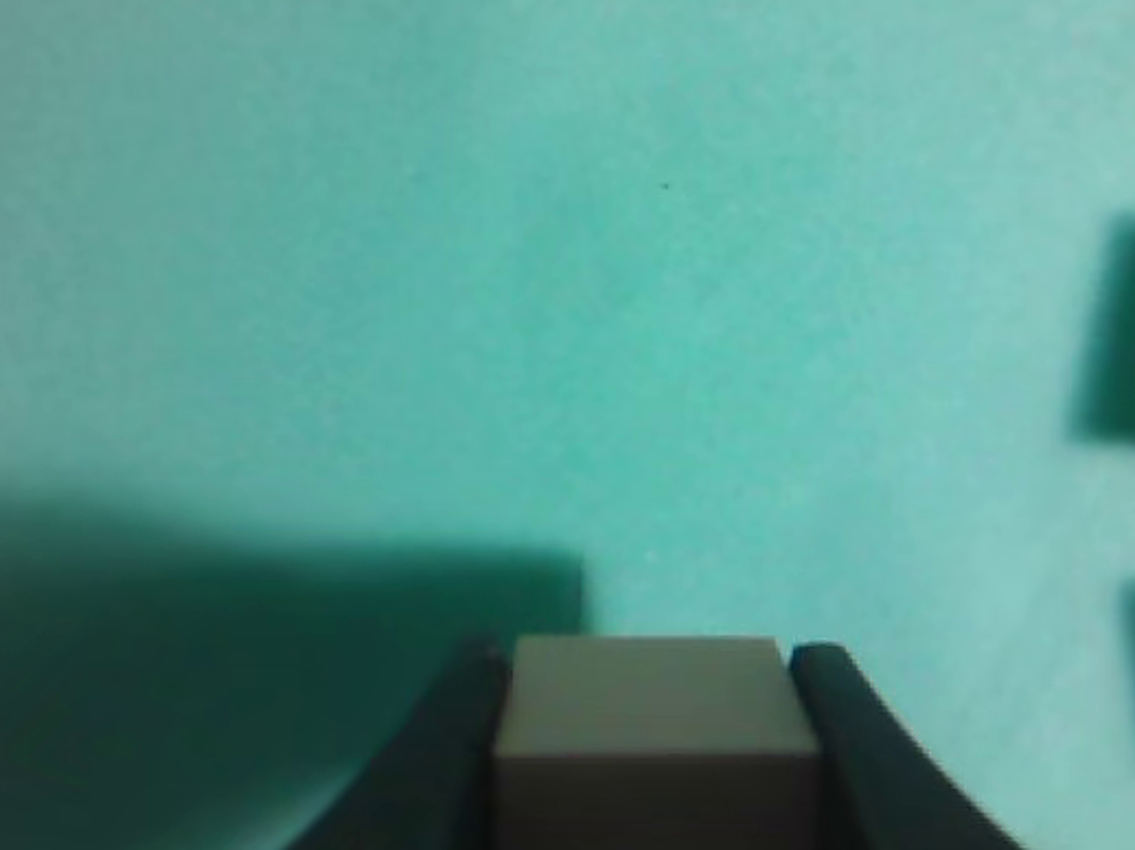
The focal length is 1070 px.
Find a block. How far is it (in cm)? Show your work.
Pixel: (658, 761)
Edges: (496, 802), (816, 802)
Apparent span = 816 - 496 = 320 px
True span: about 2.9 cm
Distance from the camera = focal length * true span / apparent span = 1070 * 2.9 / 320 = 9.7 cm
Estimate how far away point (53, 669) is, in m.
0.149
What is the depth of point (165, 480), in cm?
14.3
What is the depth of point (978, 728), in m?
0.157
